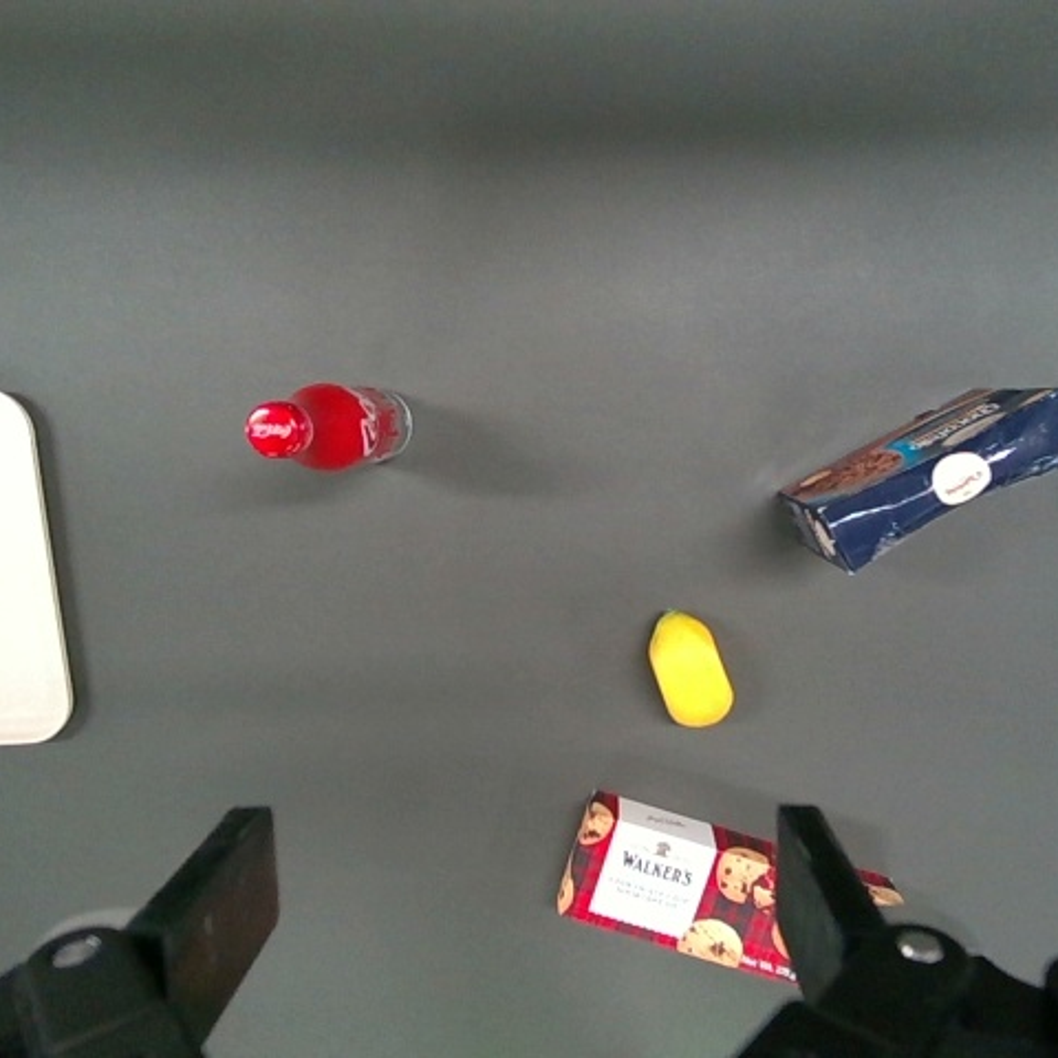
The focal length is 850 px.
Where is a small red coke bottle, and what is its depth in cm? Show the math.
Location: (331, 428)
Edges: (328, 384), (328, 470)
Size in the image = 470 - 384 = 86 px
True size ≈ 4.8 cm
Depth = focal length * true size / size in the image = 850 * 4.8 / 86 = 47.4 cm
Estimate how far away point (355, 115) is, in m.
0.567
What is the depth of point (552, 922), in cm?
64.5
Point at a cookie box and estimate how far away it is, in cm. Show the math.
Location: (679, 882)
Edges: (672, 948), (709, 825)
Size in the image = sqrt((709 - 672)^2 + (948 - 825)^2) = 128 px
True size ≈ 8.6 cm
Depth = focal length * true size / size in the image = 850 * 8.6 / 128 = 57.1 cm
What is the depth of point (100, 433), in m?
0.601
